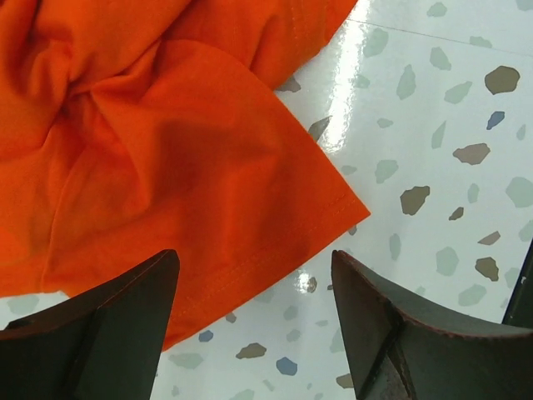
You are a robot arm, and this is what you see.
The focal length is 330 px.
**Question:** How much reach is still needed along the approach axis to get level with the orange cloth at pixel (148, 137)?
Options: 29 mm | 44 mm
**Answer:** 44 mm

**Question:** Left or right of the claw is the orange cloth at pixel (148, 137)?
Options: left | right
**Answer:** left

